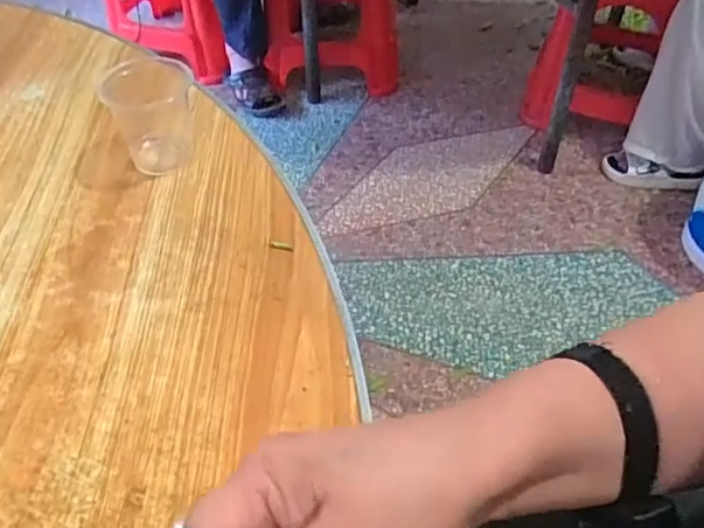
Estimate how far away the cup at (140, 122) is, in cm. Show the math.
Edges: (149, 56), (149, 176)
Actual size ≈ 8.9 cm
Size in the image = 176 - 56 = 120 px
Focal length ≈ 650 px
Depth = focal length × actual size / size in the image = 650 × 8.9 / 120 = 48.2 cm
